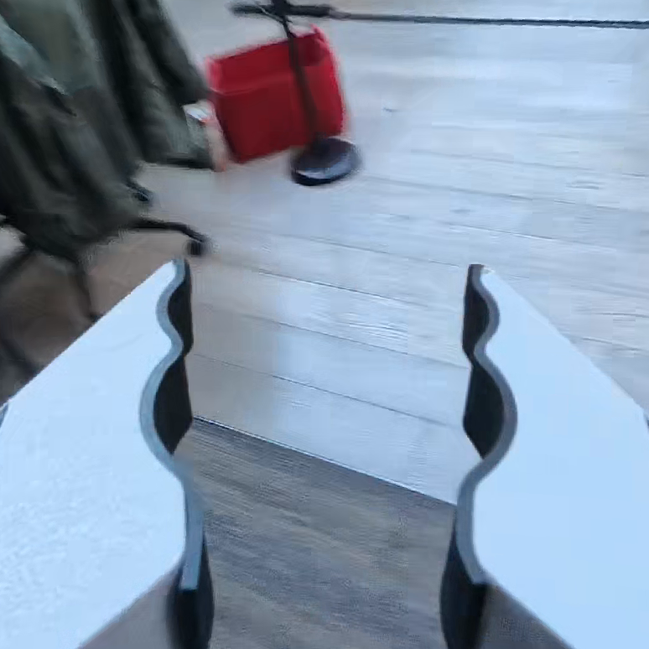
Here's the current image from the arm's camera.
**What depth does the camera see the spot at <21, 28> at? (in m) Answer in JSON.**
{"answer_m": 1.37}

**how far away is the spot at <610, 106> from the camera in this shot
(in m) Answer in JSON.**
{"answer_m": 2.21}

**From where the camera stands, is the spot at <63, 579> or the spot at <250, 324> closer? Answer in JSON.**
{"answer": "spot at <63, 579>"}

**Along the viewing direction, how far away is the spot at <507, 106>? (in m) Answer in JSON.**
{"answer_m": 2.32}

**how far away is the spot at <7, 490> from the camera in this shot
(in m) Answer in JSON.**
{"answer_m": 0.08}

**How far does the camera sit from the spot at <129, 402>? (in m) Answer in JSON.**
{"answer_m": 0.09}

**Estimate the real-world distance between the spot at <507, 106> and the spot at <129, 402>. (in m) Answer in JSON.**
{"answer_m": 2.44}

